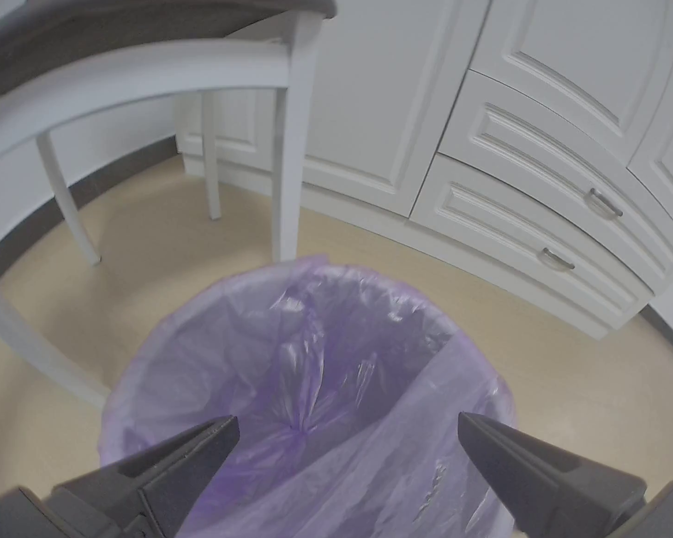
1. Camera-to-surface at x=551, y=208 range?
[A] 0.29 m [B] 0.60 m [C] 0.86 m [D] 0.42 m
[D]
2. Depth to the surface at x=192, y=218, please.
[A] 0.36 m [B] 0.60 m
[B]
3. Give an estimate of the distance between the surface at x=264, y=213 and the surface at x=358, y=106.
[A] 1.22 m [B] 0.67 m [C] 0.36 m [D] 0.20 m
[C]
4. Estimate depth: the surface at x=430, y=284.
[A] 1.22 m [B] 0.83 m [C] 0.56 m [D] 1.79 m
[C]
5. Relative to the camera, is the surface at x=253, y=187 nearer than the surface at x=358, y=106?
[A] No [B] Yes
[A]
